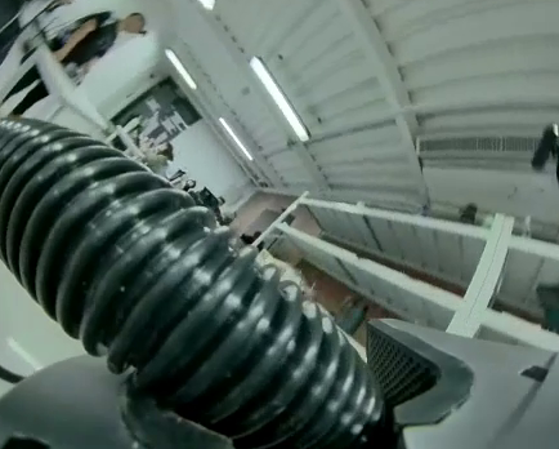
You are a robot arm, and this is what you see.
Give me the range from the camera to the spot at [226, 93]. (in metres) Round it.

4.03 metres

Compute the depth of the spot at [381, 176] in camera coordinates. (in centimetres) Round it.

239 centimetres

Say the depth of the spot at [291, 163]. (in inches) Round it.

167 inches

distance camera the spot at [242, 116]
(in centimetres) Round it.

431 centimetres

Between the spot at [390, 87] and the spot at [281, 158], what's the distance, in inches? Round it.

130 inches

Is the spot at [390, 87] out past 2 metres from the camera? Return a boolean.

False

